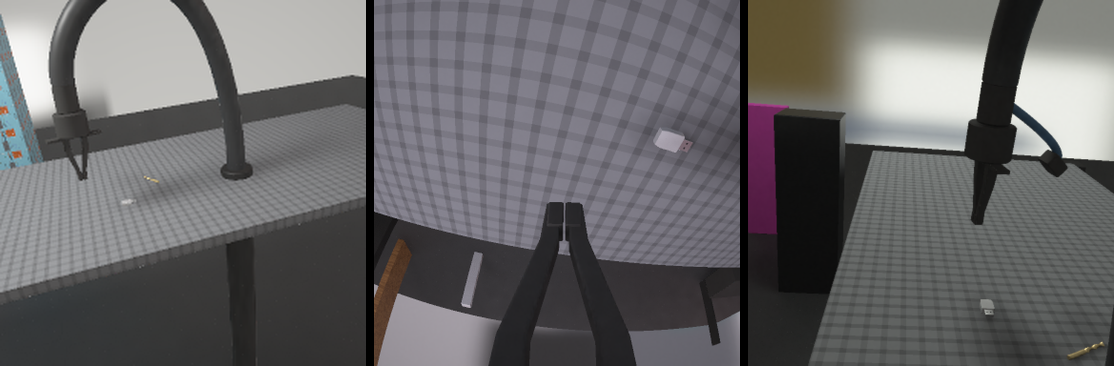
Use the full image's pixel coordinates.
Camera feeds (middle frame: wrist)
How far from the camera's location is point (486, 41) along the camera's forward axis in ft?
0.521

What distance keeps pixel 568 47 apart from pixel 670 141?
11.9 centimetres

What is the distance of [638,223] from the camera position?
0.967 ft

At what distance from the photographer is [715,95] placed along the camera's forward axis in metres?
0.171

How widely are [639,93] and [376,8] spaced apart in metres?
0.238

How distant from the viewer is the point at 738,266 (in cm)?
38.7

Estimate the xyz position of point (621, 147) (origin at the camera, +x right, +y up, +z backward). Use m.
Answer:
(0.059, 0.033, -0.218)

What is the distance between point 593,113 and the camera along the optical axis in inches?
7.74

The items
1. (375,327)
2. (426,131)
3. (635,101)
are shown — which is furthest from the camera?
(375,327)

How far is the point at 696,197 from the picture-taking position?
0.257 meters

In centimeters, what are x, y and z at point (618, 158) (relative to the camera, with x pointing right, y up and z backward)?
(5.8, 2.3, -22.8)

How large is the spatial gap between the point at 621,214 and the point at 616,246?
74 millimetres

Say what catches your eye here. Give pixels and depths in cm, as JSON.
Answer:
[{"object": "USB stick", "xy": [671, 140], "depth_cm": 19.8}]

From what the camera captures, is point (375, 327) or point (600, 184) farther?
point (375, 327)

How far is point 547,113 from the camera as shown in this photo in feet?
0.656

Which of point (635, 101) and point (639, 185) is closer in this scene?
point (635, 101)

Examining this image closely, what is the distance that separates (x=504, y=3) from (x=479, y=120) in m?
0.104

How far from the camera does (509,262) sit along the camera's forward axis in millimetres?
2143
